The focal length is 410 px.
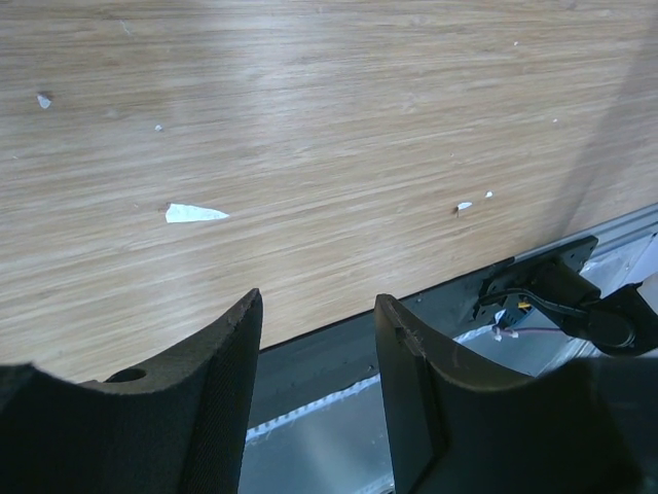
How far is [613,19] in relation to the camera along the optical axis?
0.986 ft

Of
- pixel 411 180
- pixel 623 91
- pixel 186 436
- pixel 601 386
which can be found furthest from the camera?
pixel 623 91

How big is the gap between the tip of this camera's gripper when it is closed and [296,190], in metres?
0.119

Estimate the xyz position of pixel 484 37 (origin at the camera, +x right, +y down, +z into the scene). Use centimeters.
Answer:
(9.8, -13.4, 25.3)

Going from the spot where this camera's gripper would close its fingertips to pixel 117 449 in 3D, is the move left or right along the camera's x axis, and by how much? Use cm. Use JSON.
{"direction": "left", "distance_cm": 2.3}

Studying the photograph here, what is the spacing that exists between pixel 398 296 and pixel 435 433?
318 millimetres

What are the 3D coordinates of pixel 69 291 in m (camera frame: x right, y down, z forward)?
(-0.143, 0.023, 0.220)

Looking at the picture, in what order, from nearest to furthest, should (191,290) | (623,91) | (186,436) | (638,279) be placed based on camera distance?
(186,436) < (191,290) < (623,91) < (638,279)

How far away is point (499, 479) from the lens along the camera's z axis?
2.15 inches

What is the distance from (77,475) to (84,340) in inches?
9.33

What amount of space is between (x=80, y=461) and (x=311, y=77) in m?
0.206

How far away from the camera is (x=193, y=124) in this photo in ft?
0.654

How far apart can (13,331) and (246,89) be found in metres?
0.182

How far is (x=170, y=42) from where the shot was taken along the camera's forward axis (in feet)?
0.570

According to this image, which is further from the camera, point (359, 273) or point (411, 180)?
point (359, 273)

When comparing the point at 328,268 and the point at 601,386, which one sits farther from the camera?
the point at 328,268

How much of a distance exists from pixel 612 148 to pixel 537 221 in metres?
0.105

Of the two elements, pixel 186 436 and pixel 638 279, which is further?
pixel 638 279

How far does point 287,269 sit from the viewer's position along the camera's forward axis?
0.956 ft

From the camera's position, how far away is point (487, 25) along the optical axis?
249 millimetres

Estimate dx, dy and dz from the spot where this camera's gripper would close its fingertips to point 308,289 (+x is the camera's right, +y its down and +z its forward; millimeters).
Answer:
(-13, 13, 167)

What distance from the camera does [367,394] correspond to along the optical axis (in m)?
0.469

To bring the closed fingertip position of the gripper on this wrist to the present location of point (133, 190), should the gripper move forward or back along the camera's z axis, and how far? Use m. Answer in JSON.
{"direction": "forward", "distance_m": 0.055}

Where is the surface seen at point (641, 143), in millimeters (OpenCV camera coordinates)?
(345, -117, 442)

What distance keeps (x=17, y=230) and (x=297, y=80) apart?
0.506 feet

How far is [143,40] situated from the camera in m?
0.169

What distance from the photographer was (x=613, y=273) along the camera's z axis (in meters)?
0.647
